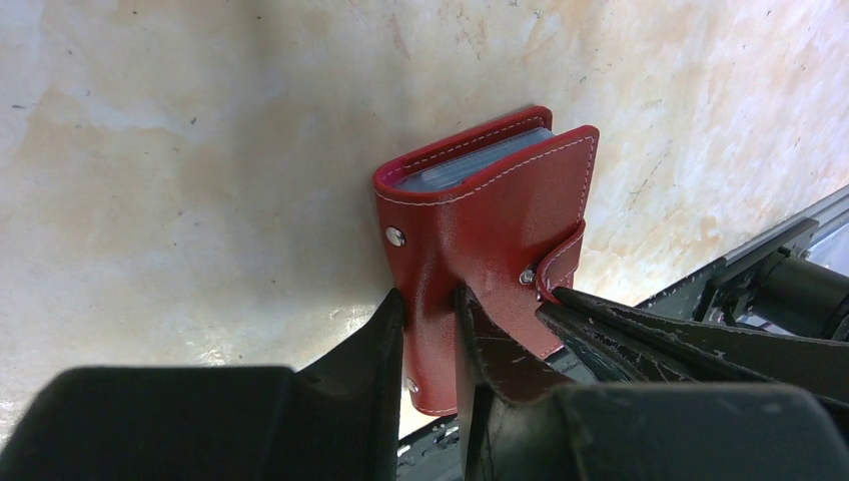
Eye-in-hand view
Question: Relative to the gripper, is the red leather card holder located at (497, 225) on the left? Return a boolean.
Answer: False

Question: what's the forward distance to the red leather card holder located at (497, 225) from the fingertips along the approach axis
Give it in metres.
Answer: 0.008 metres

